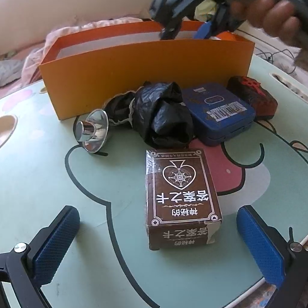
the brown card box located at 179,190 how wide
about 3.7 cm
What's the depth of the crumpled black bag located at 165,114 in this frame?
about 12.3 cm
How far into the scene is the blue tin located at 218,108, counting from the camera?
about 15.4 cm
